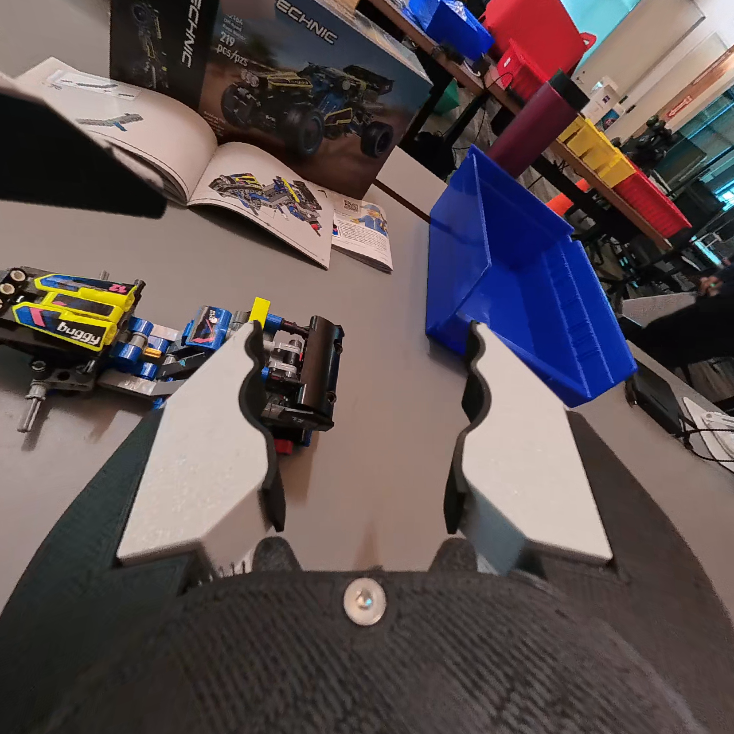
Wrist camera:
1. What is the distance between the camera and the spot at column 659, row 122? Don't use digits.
One thousand seven hundred fifty millimetres
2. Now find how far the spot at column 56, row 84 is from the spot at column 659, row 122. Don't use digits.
Two thousand four hundred eighty-two millimetres
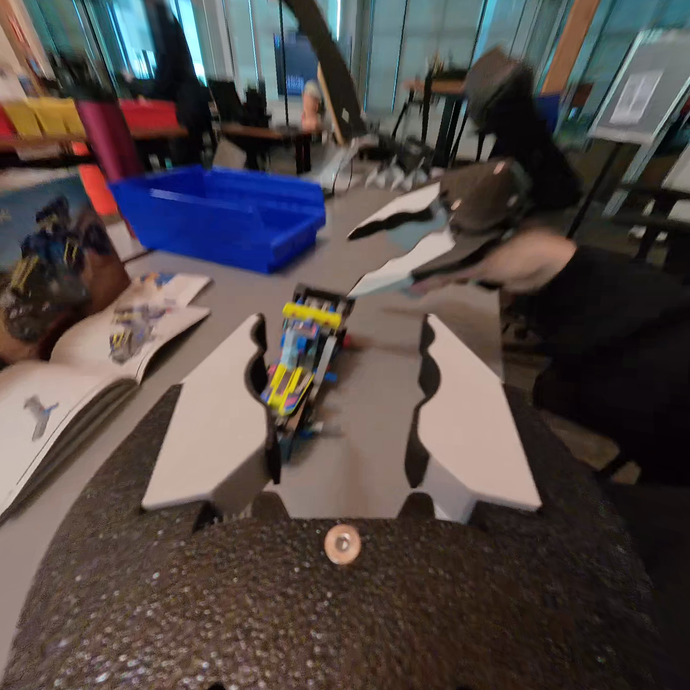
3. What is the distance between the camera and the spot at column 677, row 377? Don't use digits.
Two hundred twenty-four millimetres
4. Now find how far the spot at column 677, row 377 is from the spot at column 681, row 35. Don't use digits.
One thousand six hundred sixty-four millimetres
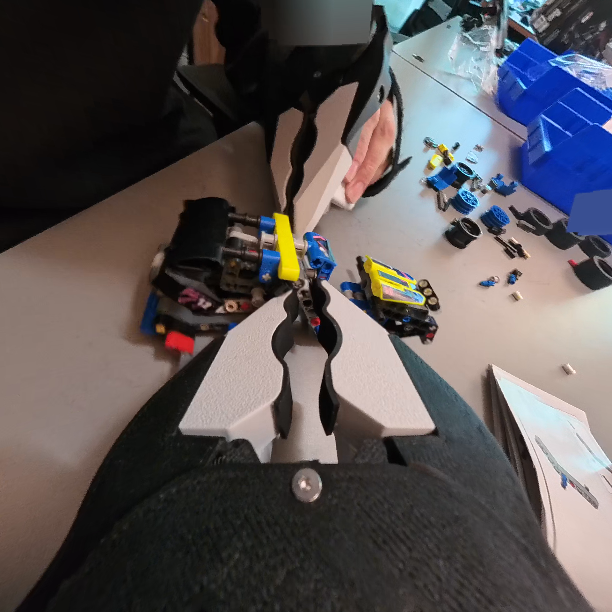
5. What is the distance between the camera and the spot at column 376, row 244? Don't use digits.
Two hundred forty-nine millimetres
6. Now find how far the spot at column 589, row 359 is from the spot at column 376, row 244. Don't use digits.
Two hundred sixty-one millimetres
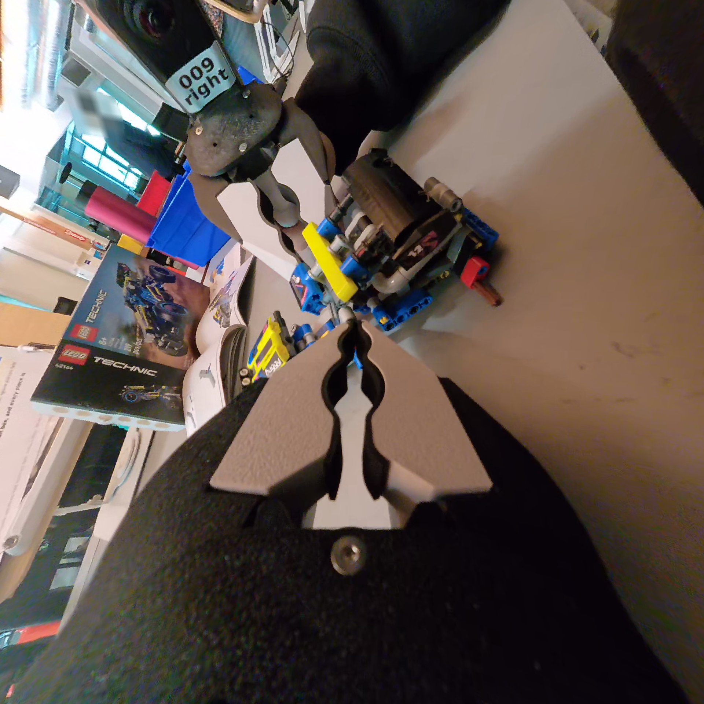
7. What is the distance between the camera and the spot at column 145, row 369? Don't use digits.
Three hundred forty-four millimetres
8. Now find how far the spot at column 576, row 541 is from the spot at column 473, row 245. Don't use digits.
One hundred seventeen millimetres
